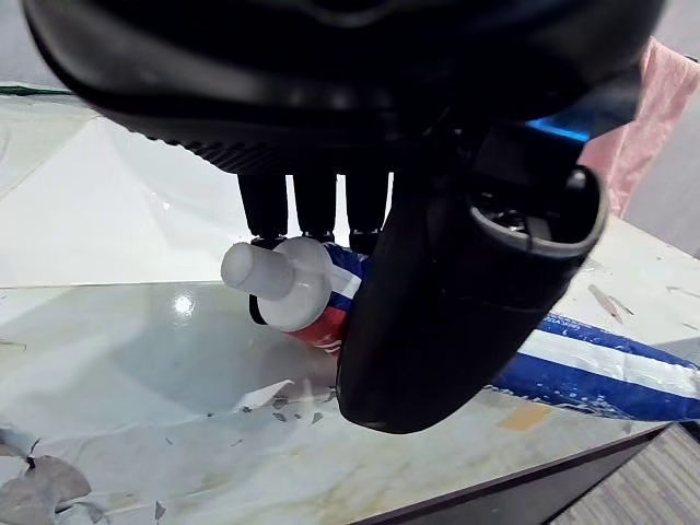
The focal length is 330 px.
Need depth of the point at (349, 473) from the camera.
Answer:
About 7.7 inches.
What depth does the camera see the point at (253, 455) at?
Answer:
About 6.3 inches.
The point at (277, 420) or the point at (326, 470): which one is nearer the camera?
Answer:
The point at (277, 420).
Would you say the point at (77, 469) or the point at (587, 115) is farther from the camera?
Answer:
The point at (77, 469).
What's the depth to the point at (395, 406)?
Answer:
About 3.2 inches.
